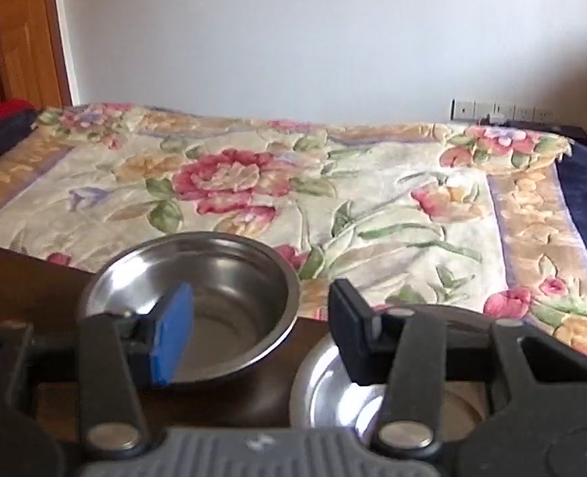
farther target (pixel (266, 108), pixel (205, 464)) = pixel (266, 108)
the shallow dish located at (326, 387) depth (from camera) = 24.0 cm
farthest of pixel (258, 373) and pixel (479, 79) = pixel (479, 79)
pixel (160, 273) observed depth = 32.4 cm
